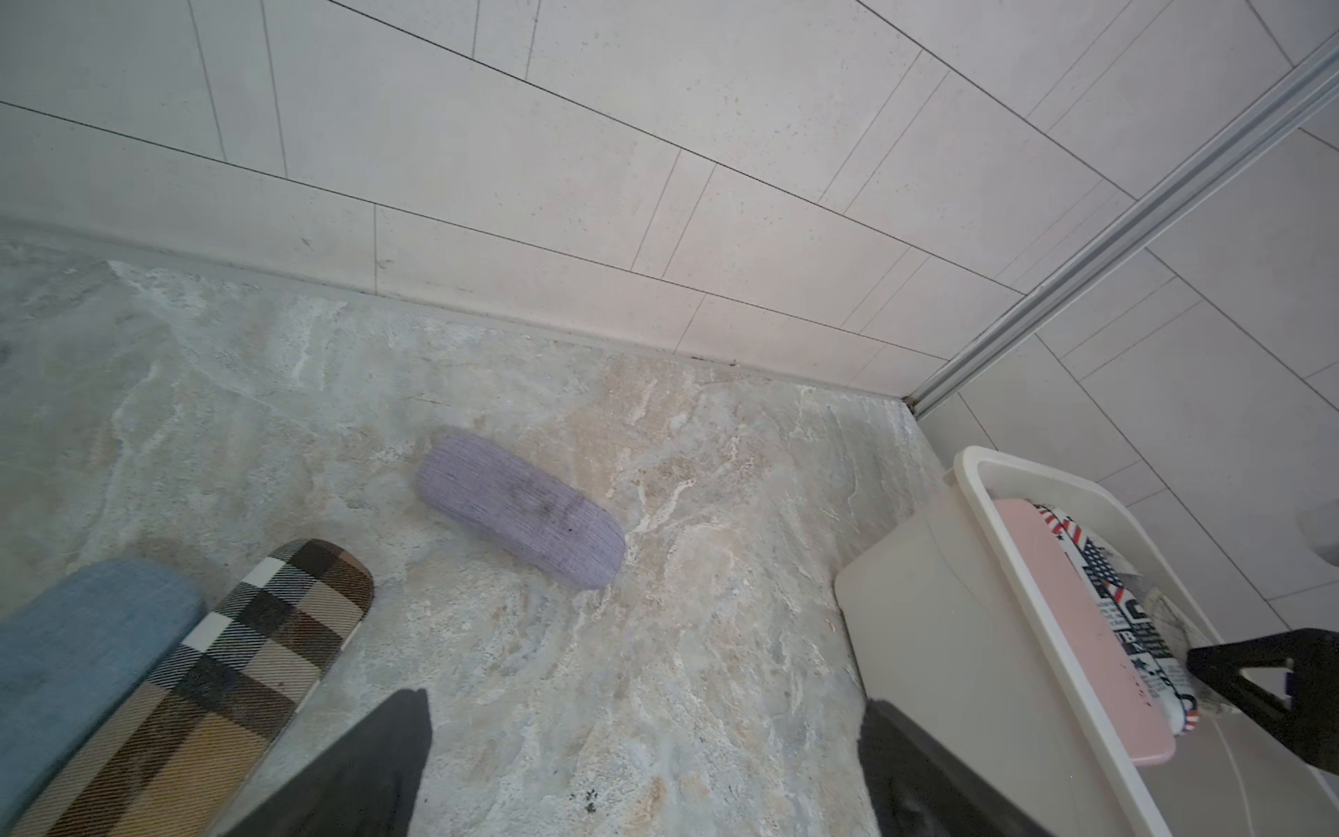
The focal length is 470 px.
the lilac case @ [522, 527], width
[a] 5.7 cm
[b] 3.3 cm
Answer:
[a] 5.7 cm
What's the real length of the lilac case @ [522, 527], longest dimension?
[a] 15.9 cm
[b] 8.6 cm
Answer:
[a] 15.9 cm
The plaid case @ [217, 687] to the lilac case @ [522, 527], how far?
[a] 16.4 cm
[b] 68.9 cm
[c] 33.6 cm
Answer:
[a] 16.4 cm
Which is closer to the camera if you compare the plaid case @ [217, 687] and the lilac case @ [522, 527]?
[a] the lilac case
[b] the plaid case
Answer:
[b] the plaid case
